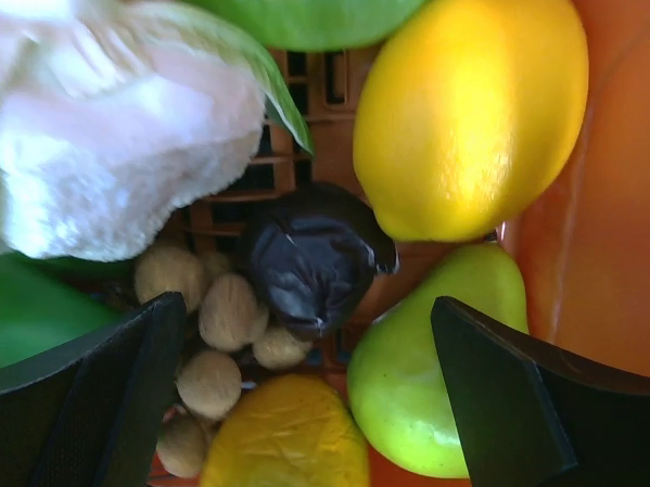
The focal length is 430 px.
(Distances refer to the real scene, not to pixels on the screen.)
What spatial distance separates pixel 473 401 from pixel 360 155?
0.080 meters

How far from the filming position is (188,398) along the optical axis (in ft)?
0.519

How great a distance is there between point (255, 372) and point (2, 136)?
0.127 m

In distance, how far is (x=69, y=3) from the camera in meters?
0.103

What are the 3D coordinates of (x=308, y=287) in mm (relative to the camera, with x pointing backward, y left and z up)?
(-151, 6, -16)

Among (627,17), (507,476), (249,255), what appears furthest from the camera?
(249,255)

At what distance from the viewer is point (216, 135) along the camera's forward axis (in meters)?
0.121

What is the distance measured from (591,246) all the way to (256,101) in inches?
4.55

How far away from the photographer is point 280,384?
0.175 meters

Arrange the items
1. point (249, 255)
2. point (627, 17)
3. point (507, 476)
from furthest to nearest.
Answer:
point (249, 255) > point (627, 17) > point (507, 476)

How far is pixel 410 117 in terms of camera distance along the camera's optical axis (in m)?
0.124

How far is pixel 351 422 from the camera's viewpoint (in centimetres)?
17.0

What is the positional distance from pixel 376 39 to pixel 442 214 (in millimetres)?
58

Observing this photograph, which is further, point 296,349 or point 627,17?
point 296,349

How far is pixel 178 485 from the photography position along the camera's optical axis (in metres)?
0.197

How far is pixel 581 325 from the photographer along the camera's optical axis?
14.5cm

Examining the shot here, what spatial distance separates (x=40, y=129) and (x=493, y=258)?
14.6 centimetres

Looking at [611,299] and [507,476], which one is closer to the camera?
[507,476]

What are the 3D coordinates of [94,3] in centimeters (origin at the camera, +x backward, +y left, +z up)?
(-10.7, 5.9, 6.1)

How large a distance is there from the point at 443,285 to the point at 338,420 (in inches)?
2.63

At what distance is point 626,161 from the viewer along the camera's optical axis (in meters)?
0.120

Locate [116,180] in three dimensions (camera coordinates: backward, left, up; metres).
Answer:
(-0.106, 0.053, 0.016)
